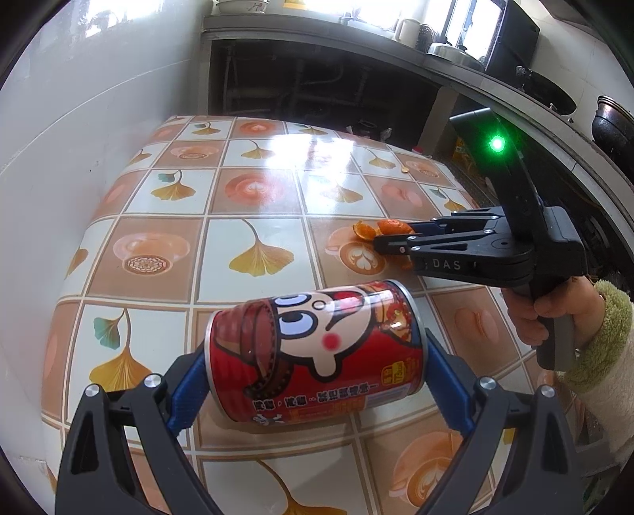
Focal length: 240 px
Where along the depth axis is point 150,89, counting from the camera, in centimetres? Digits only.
30.4
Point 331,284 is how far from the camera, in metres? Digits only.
0.194
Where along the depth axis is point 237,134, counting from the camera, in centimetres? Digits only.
34.7
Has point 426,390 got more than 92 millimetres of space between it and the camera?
Yes.
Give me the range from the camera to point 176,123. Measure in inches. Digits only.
14.3
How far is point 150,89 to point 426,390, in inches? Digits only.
24.9
